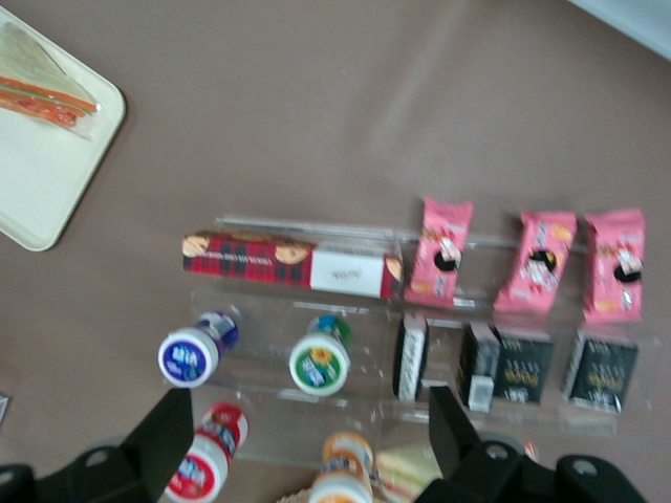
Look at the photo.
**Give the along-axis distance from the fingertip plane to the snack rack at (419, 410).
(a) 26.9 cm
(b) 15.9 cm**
a

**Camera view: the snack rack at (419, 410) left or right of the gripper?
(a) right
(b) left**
a

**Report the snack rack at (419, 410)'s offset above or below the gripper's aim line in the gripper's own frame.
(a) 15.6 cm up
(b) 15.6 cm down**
b

